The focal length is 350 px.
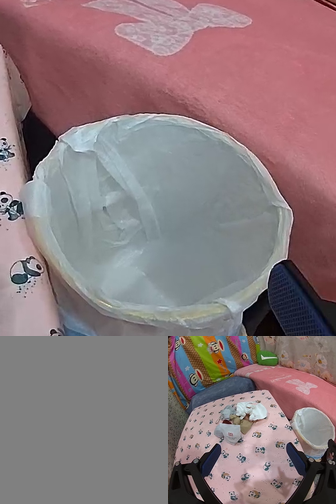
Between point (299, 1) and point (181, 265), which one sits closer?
point (181, 265)

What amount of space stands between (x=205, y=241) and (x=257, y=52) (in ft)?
0.971

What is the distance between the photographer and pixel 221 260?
0.449 meters

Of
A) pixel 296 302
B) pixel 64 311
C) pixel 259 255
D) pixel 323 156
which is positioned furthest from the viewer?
pixel 323 156

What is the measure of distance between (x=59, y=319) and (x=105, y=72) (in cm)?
34.2

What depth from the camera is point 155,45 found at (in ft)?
1.577

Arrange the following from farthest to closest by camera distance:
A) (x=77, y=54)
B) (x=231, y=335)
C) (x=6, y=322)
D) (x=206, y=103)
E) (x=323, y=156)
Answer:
(x=77, y=54), (x=206, y=103), (x=323, y=156), (x=231, y=335), (x=6, y=322)

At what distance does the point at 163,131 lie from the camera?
16.49 inches

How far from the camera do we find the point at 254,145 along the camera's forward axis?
15.37 inches

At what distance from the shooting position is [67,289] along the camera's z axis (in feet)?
0.831

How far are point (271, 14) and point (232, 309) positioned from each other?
61.7cm

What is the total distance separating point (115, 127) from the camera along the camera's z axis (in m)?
0.392

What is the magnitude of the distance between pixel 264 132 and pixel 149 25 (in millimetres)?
265

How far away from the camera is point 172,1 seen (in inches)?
24.65

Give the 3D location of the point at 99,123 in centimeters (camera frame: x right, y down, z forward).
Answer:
(-7.4, -4.9, 38.3)

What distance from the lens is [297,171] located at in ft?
1.215

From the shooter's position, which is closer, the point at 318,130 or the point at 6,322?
the point at 6,322

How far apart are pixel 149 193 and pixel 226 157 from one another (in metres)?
0.126

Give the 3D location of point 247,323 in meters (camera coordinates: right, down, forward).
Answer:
(0.130, 0.242, 0.511)

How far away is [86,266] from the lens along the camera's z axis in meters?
0.480

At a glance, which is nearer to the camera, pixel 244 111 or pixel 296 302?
pixel 296 302

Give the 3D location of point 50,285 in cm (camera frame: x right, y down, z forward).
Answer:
(-9.4, 9.6, 26.7)

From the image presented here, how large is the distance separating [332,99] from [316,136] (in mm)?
104
